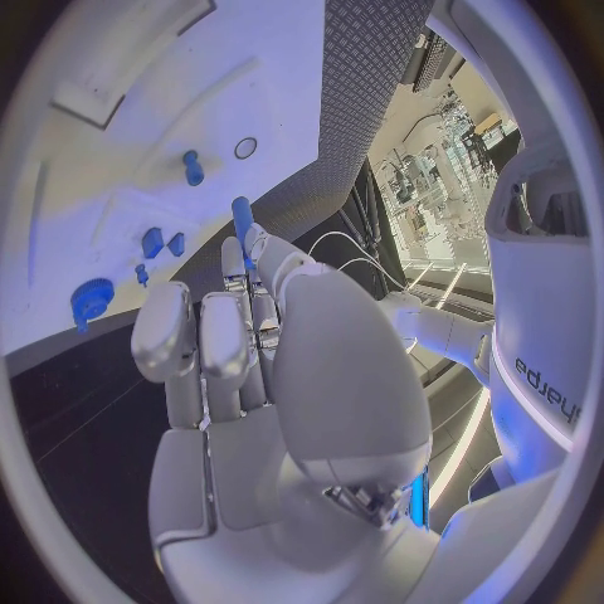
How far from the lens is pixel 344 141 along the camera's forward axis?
20.4 cm

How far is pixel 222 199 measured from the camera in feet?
0.579

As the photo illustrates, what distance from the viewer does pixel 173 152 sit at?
0.086 metres

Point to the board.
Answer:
[190, 64]

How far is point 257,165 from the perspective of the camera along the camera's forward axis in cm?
16.2

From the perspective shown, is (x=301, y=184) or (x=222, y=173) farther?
(x=301, y=184)

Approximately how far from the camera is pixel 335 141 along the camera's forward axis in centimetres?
19.7

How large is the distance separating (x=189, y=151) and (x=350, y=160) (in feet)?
0.897

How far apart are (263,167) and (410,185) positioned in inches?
141.50

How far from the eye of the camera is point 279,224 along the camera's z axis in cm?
39.0

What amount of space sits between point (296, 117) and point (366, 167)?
0.543 meters

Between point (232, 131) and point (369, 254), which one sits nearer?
point (232, 131)

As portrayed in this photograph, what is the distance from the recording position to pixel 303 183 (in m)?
0.269

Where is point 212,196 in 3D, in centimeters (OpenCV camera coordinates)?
(-9.2, -9.2, 16.1)

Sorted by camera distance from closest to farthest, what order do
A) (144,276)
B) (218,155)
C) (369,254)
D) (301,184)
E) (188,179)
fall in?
(188,179) → (218,155) → (144,276) → (301,184) → (369,254)

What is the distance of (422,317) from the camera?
1.160 feet

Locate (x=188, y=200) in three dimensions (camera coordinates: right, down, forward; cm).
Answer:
(-10.8, -8.1, 14.0)

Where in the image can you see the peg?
[242,223]

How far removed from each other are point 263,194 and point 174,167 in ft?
0.480
